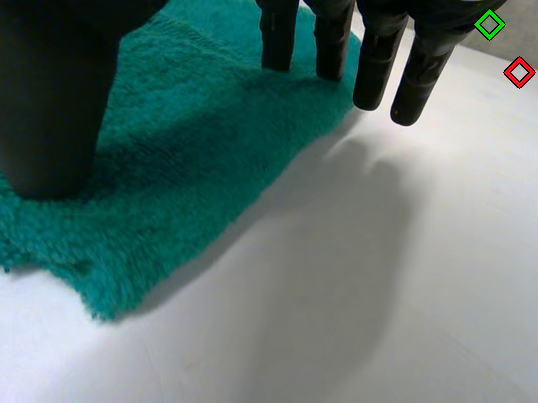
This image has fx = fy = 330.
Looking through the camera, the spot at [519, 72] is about 46 centimeters away.
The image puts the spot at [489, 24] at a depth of 49 centimeters.
